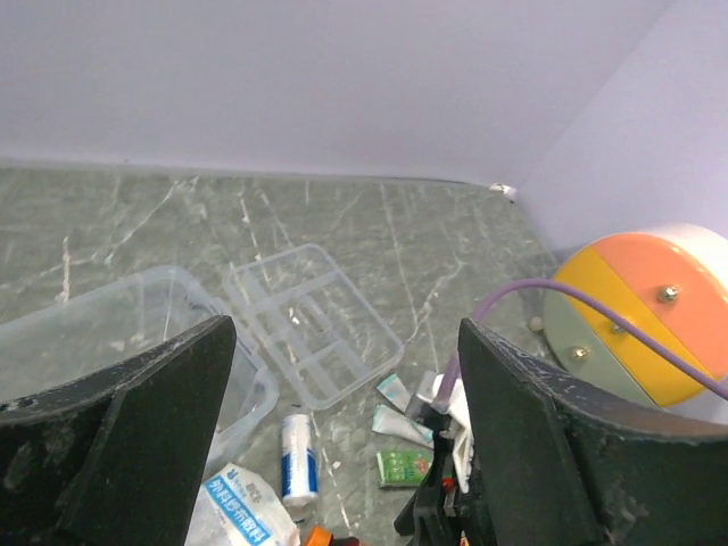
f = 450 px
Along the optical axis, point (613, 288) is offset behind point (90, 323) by 7.0 inches.
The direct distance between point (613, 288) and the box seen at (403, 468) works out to 14.7 inches.
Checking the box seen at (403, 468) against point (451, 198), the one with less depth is the box seen at (403, 468).
